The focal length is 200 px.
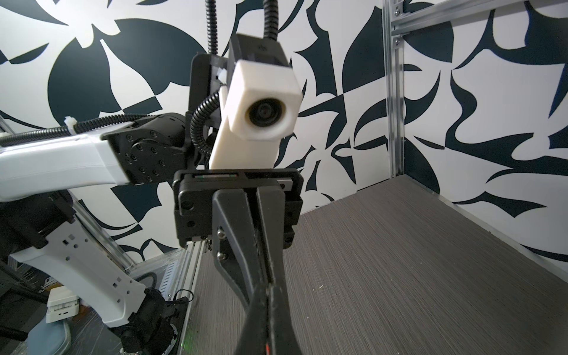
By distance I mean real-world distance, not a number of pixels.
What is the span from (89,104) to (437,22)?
0.815 metres

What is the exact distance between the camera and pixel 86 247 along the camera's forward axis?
331 mm

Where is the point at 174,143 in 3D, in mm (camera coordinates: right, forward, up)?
(-102, 209, 36)

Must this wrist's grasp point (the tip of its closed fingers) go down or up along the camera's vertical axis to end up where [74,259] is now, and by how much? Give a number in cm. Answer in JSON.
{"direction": "down", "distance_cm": 6.6}

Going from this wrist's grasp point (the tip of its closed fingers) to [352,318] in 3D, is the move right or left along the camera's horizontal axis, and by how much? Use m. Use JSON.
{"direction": "right", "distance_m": 0.156}

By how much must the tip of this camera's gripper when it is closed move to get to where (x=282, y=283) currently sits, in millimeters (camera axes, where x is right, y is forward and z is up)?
(7, 13, -2)

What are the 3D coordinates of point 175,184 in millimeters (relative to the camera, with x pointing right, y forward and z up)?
(-66, 136, -3)

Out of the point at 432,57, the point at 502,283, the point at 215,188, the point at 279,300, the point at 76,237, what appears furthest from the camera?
the point at 432,57

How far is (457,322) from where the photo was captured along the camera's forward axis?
32.3 cm

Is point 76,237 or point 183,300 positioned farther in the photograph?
point 183,300

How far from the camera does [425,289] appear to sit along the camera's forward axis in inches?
14.76

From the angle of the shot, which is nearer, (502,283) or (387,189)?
(502,283)

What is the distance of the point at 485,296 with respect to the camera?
33.8 centimetres

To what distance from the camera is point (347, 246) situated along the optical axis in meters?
0.505

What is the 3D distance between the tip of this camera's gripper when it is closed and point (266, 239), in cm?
3.0

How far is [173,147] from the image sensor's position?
20.4 cm

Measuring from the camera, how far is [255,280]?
10.4cm

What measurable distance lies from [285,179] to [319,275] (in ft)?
1.261

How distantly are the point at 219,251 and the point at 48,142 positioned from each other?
255mm

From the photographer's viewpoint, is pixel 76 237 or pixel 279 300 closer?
pixel 279 300

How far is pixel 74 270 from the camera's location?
30.8 centimetres

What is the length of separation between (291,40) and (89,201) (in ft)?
2.448

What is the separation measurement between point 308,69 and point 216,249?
1.772 ft

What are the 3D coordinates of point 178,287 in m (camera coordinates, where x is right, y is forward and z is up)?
(-0.271, 0.584, -0.296)

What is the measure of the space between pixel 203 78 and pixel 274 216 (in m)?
0.135

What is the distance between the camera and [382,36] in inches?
21.11

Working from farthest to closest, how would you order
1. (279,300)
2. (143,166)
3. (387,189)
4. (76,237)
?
(387,189) → (76,237) → (143,166) → (279,300)
